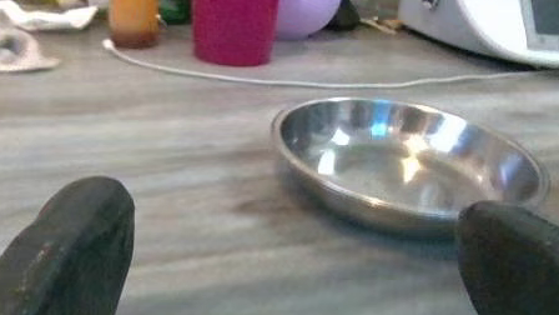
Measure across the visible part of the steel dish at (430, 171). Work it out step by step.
True span ≈ 14.2 cm
Edge pixels: (278, 151), (547, 188)
Span in the image = sqrt((547 - 278)^2 + (188 - 151)^2) = 272 px
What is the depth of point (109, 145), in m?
0.33
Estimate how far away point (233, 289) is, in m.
0.22
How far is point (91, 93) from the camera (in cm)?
41.7
